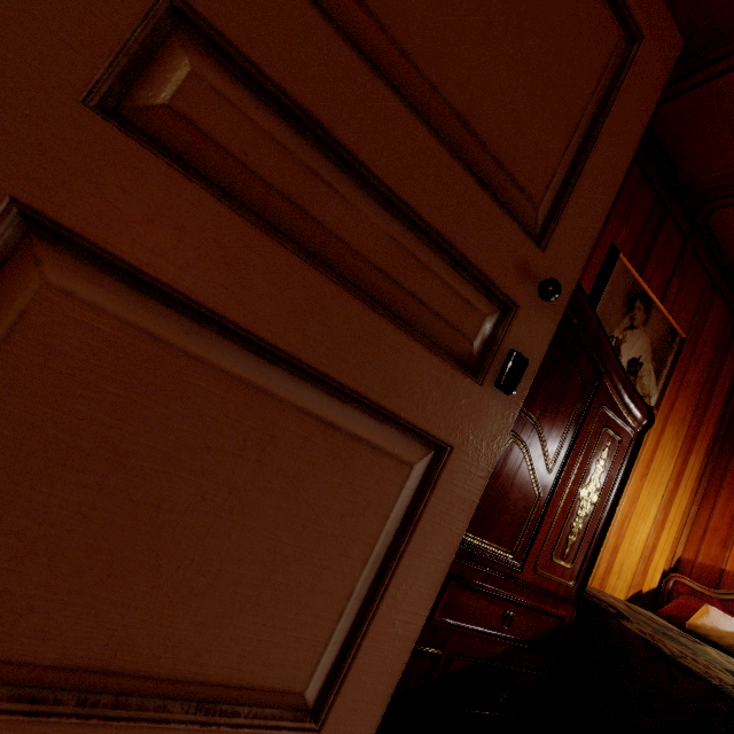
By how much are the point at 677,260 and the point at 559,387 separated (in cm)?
203

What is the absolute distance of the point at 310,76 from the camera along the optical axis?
61cm

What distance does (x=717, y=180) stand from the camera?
2148mm

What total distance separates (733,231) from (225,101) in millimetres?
3209

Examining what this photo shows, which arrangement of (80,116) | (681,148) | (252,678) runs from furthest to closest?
(681,148) > (252,678) > (80,116)

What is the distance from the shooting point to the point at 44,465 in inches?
19.6

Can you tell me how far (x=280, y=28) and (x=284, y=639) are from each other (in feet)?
3.42

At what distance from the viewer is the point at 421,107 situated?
724mm

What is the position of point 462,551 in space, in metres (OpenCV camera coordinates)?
(0.29, 0.55, 1.10)

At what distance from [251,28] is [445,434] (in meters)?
0.79

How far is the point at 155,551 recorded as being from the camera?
1.86ft

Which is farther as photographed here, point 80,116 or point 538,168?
point 538,168

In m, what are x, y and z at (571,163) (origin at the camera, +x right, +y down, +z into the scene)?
(0.52, -0.52, 0.93)

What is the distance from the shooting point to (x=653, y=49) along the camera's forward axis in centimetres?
101

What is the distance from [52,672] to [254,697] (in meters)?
0.33

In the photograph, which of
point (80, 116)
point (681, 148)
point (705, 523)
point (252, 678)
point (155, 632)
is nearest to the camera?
point (80, 116)

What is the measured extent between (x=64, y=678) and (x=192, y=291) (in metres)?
0.60

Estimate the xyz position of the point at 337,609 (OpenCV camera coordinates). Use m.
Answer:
(-0.06, 0.48, 0.72)

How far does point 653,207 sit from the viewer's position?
2.26 metres

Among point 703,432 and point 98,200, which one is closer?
point 98,200

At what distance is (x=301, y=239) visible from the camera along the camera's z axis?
2.11ft

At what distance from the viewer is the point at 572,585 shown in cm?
136

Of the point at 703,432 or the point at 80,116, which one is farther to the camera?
the point at 703,432
